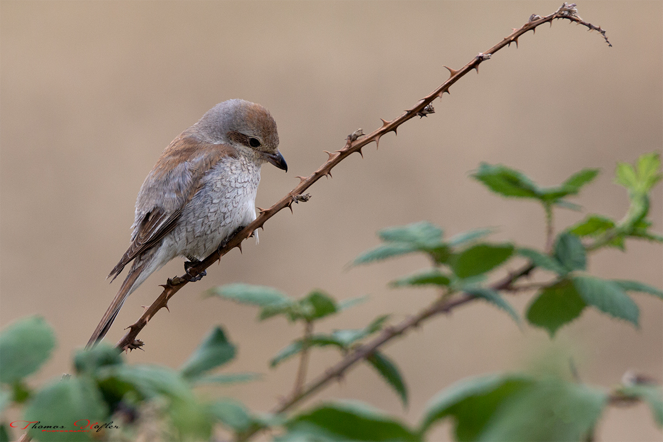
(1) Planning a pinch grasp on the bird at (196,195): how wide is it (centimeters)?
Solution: 6.7 centimeters.
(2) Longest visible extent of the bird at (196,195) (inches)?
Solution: 6.3 inches.
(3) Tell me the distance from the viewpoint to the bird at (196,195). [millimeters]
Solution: 484 millimeters.
